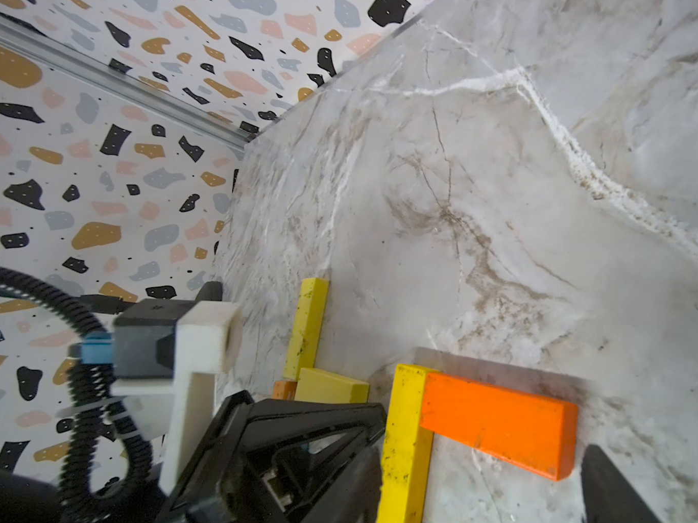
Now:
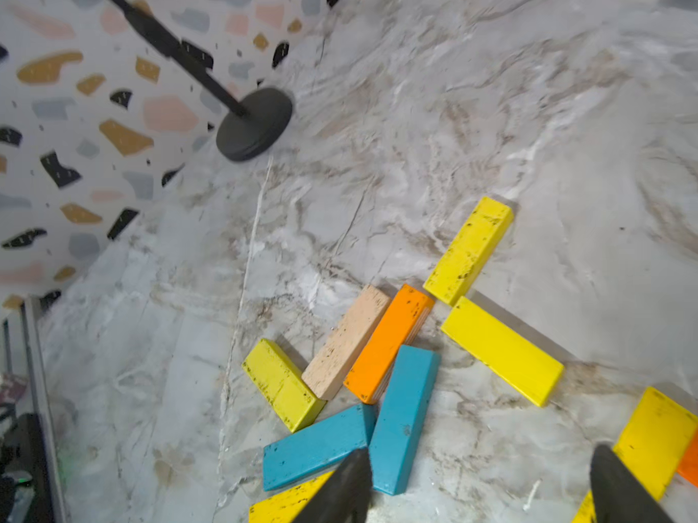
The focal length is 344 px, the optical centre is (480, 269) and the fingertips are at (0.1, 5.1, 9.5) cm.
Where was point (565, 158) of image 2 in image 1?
[348, 211]
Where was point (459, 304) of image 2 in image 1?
[300, 376]
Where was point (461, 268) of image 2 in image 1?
[298, 345]
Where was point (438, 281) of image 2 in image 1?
[288, 365]
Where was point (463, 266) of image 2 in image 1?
[299, 343]
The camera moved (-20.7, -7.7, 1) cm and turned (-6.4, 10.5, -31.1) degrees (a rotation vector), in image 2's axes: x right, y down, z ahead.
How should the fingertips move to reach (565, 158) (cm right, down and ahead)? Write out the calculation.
Same point in image 1: (348, 211)
Lens distortion: small
Corrected for the turn = (348, 211) rotated by (6.4, -10.5, 31.1) degrees = (334, 80)
Shift in x = 334 − 565 = -231 px
Pixels from centre = 334 − 480 = -146 px
Depth = (focal length × move right − pixels from centre × move ahead) ÷ shift = (344 × (-20.7) − (-146) × 1) ÷ (-231) = (-7120.8 − (-146)) ÷ (-231) = -6974.8 ÷ (-231) = 30.2 cm
Right of the camera ≈ 7.4 cm
Down from the camera ≈ -9.1 cm
Offset = (right, down, depth) − fingertips = (7.4, -9.1, 30.2) − (0.1, 5.1, 9.5) = (7.3, -14.2, 20.7) cm
Would the fingertips close on that exact spot? no
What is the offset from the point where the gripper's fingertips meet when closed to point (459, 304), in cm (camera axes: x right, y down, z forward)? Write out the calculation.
Same point in image 1: (300, 376)
Lens distortion: small
Corrected for the turn = (300, 376) rotated by (6.4, -10.5, 31.1) degrees = (192, 210)
Shift in x = 192 − 459 = -267 px
Pixels from centre = 192 − 480 = -288 px
Depth = (focal length × move right − pixels from centre × move ahead) ÷ shift = (344 × (-20.7) − (-288) × 1) ÷ (-267) = (-7120.8 − (-288)) ÷ (-267) = -6832.8 ÷ (-267) = 25.6 cm
Right of the camera ≈ -1.6 cm
Down from the camera ≈ 2.4 cm
Offset = (right, down, depth) − fingertips = (-1.6, 2.4, 25.6) − (0.1, 5.1, 9.5) = (-1.7, -2.7, 16.1) cm
Would the fingertips close on that exact spot? no
